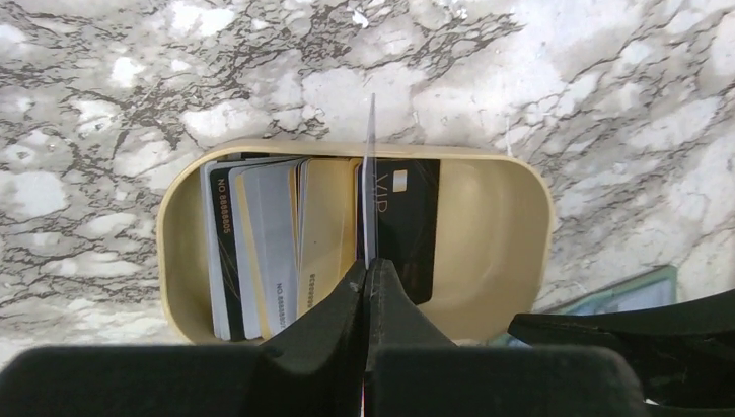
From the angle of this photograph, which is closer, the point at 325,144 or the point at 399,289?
the point at 399,289

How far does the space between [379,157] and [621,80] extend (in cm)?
16.8

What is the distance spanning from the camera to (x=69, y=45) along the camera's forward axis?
19.7cm

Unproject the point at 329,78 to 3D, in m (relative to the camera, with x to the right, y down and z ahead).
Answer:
(-0.019, -0.066, 0.225)

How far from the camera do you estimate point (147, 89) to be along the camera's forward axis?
0.21m

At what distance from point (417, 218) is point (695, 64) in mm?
215

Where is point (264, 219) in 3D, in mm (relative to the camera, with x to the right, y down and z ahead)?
(-46, 5, 201)

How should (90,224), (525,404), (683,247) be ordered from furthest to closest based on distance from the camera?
1. (683,247)
2. (90,224)
3. (525,404)

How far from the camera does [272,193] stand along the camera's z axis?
199 millimetres

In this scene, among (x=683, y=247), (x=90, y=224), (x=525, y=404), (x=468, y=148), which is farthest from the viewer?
(x=683, y=247)

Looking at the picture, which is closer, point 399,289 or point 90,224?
point 399,289

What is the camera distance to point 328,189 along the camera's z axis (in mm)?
211

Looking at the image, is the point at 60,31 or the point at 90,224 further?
the point at 90,224

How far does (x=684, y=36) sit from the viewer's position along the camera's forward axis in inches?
10.52

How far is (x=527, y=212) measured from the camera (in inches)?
9.58

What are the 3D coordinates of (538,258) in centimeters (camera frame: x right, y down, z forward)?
(9.3, 2.7, 23.4)

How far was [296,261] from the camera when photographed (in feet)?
0.69

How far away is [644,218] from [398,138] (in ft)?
0.63

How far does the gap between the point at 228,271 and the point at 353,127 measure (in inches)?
3.77

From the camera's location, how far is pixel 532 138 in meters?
0.26

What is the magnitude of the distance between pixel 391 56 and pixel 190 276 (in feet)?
0.50

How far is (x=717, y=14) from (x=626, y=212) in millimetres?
137

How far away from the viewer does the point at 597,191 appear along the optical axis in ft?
0.92
